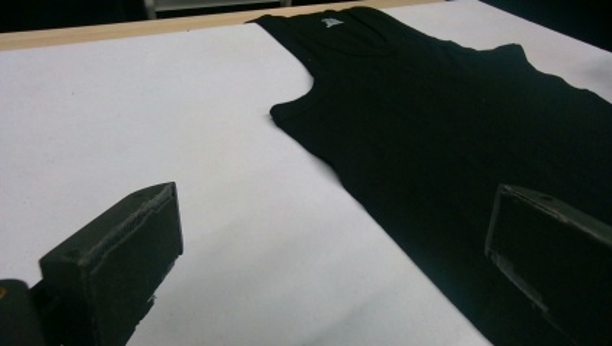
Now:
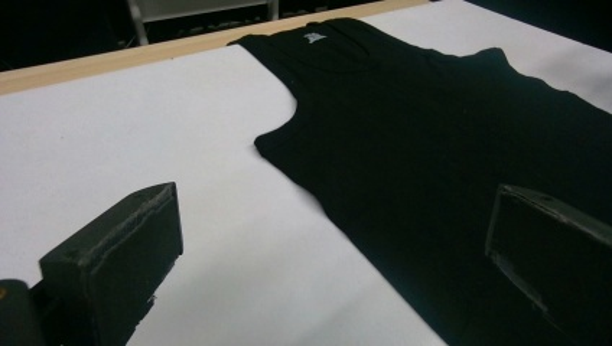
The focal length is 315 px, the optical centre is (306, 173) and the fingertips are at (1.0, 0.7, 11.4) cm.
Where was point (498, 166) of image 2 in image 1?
[516, 152]
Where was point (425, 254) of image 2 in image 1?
[444, 230]
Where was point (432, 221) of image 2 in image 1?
[450, 198]
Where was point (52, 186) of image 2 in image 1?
[61, 138]
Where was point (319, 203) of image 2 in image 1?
[336, 174]
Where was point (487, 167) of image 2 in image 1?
[505, 153]
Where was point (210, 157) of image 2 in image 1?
[223, 123]
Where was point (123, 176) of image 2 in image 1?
[134, 133]
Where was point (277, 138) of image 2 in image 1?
[293, 109]
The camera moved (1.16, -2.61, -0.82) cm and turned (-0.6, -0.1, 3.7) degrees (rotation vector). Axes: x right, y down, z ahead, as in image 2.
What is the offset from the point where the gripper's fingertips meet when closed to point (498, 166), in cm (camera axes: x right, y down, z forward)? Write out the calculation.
In image 1: (516, 152)
Lens distortion: small
Without the rotation = (516, 152) rotated by (0.6, 0.1, -3.7) degrees = (515, 135)
Disparity in y = 135 - 166 = -31 px
Pixels from centre = 135 - 173 = -38 px
Depth = (focal length · move down - pixels from centre · move ahead) / disparity = (315 · (-2.61) - (-38) · (-0.82)) / (-31) = (-822.15 - 31.16) / (-31) = -853.31 / (-31) = 27.5 cm
Right of the camera ≈ 17.0 cm
Down from the camera ≈ -0.6 cm
Offset = (right, down, depth) - fingertips = (17.0, -0.6, 27.5) - (1.0, 0.7, 11.4) = (16.0, -1.3, 16.1) cm
Is that point where the fingertips would close? no
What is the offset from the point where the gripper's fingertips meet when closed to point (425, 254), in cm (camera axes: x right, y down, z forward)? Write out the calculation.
In image 1: (444, 230)
Lens distortion: small
Without the rotation = (444, 230) rotated by (0.6, 0.1, -3.7) degrees = (448, 218)
Disparity in y = 218 - 254 = -36 px
Pixels from centre = 218 - 173 = 45 px
Depth = (focal length · move down - pixels from centre · move ahead) / disparity = (315 · (-2.61) - 45 · (-0.82)) / (-36) = (-822.15 - (-36.9)) / (-36) = -785.25 / (-36) = 21.8 cm
Right of the camera = (x - centre x) · depth / focal length = (425 - 306) · 21.8 / 315 = 8.2 cm
Down from the camera = (y - centre y) · depth / focal length = (254 - 173) · 21.8 / 315 = 5.6 cm
Offset = (right, down, depth) - fingertips = (8.2, 5.6, 21.8) - (1.0, 0.7, 11.4) = (7.2, 4.9, 10.4) cm
Is that point where the fingertips would close? no
